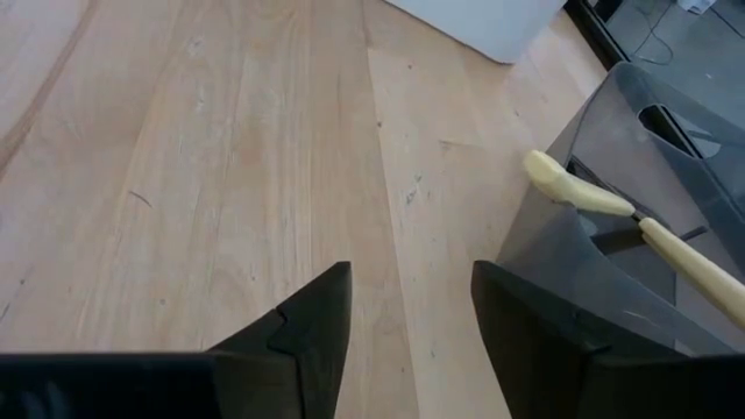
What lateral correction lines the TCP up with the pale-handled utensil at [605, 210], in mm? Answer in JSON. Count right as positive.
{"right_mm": 113}
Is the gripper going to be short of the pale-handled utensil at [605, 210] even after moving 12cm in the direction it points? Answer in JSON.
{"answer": false}
